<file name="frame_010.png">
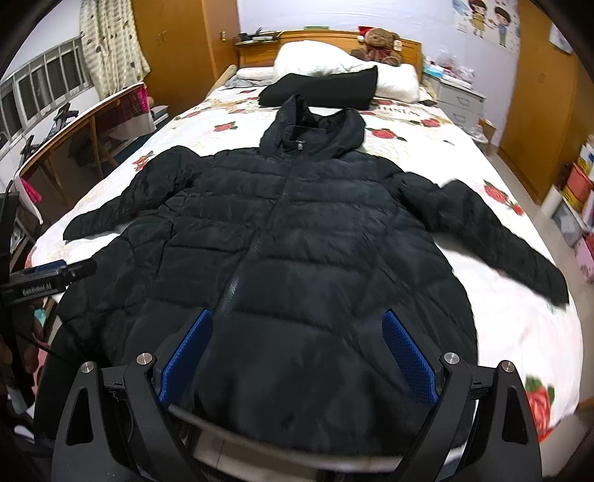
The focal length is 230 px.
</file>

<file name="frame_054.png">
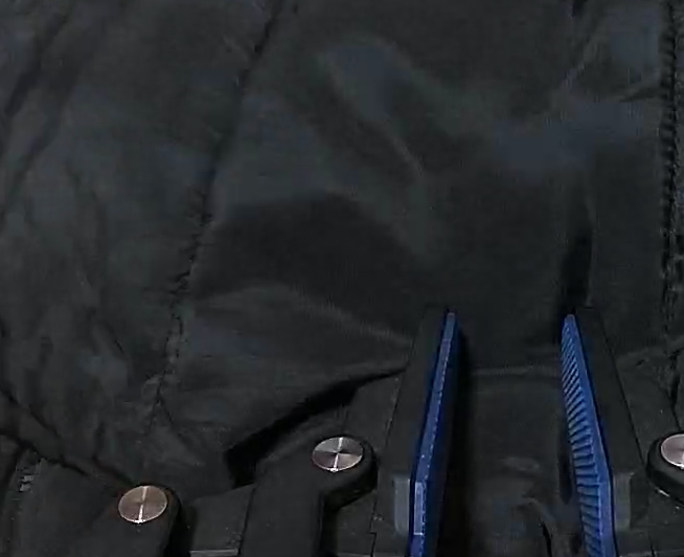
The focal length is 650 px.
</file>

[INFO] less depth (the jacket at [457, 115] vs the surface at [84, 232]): jacket at [457, 115]
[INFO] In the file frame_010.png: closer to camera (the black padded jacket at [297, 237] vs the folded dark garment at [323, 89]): black padded jacket
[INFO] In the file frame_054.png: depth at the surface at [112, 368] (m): 0.162
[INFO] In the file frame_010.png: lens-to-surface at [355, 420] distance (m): 0.121
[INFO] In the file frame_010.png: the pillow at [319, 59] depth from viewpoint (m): 0.942
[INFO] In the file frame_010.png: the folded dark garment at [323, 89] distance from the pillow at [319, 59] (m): 0.373
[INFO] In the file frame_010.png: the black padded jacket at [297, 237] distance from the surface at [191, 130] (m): 0.856
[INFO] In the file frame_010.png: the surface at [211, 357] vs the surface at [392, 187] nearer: surface at [211, 357]
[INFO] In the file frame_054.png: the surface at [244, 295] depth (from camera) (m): 0.151
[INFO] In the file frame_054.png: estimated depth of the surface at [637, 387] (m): 0.087
